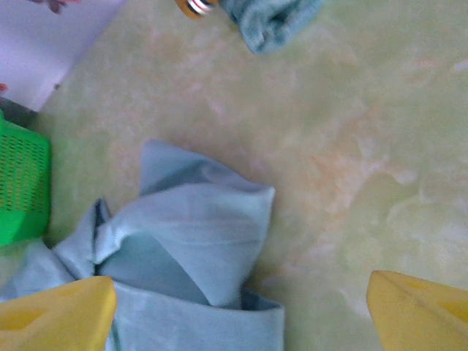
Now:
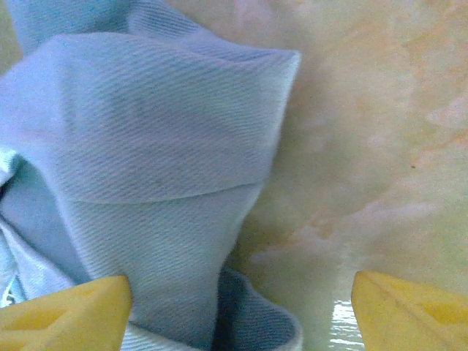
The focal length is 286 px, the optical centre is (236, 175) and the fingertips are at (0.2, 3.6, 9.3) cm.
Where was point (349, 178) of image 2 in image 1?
[301, 237]
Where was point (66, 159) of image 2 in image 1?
[188, 226]
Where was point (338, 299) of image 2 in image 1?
[303, 296]
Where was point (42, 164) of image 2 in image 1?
[176, 231]
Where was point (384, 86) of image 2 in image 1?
[310, 197]
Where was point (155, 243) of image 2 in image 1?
[220, 261]
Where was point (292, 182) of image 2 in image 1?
[277, 241]
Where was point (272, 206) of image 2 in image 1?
[270, 253]
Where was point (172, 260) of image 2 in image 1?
[226, 269]
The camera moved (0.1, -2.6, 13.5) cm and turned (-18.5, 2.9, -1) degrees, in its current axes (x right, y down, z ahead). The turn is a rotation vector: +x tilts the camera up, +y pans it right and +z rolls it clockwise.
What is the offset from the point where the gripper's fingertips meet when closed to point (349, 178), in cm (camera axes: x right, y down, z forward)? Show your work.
In image 1: (301, 237)
Lens distortion: small
With the camera's turn undone = (301, 237) rotated by (18.5, -2.9, 1) degrees = (285, 144)
Parallax in x = 285 - 349 = -64 px
Pixels from centre = 285 - 236 = 49 px
Depth = (focal length × move right - pixels from centre × move ahead) / parallax = (286 × 0.1 - 49 × 13.5) / (-64) = (28.6 - 661.5) / (-64) = -632.9 / (-64) = 9.9 cm
Right of the camera = (x - centre x) × depth / focal length = (349 - 236) × 9.9 / 286 = 3.9 cm
Down from the camera = (y - centre y) × depth / focal length = (178 - 175) × 9.9 / 286 = 0.1 cm
Offset = (right, down, depth) - fingertips = (3.9, 0.1, 9.9) - (0.2, 3.6, 9.3) = (3.7, -3.5, 0.6) cm
If I closed now, would that point be between the fingertips? no
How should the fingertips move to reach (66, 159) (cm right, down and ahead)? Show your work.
In image 1: (188, 226)
Lens distortion: small
With the camera's turn undone = (188, 226) rotated by (18.5, -2.9, 1) degrees = (173, 132)
Parallax in x = 173 - 66 = 107 px
Pixels from centre = 173 - 236 = -63 px
Depth = (focal length × move right - pixels from centre × move ahead) / parallax = (286 × 0.1 - (-63) × 13.5) / 107 = (28.6 - (-850.5)) / 107 = 879.1 / 107 = 8.2 cm
Right of the camera = (x - centre x) × depth / focal length = (66 - 236) × 8.2 / 286 = -4.9 cm
Down from the camera = (y - centre y) × depth / focal length = (159 - 175) × 8.2 / 286 = -0.5 cm
Offset = (right, down, depth) - fingertips = (-4.9, -0.5, 8.2) - (0.2, 3.6, 9.3) = (-5.1, -4.1, -1.1) cm
If I closed now, would that point be between the fingertips? no
